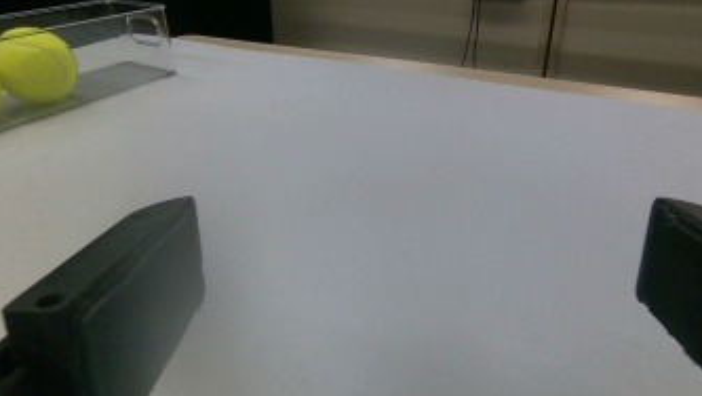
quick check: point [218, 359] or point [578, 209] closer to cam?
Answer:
That would be point [218, 359].
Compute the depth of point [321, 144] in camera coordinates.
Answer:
Around 340 millimeters.
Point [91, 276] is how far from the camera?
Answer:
The depth is 66 millimeters.
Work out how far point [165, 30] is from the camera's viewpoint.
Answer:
I'd say 476 millimeters.
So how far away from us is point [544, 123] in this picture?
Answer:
Around 352 millimeters.
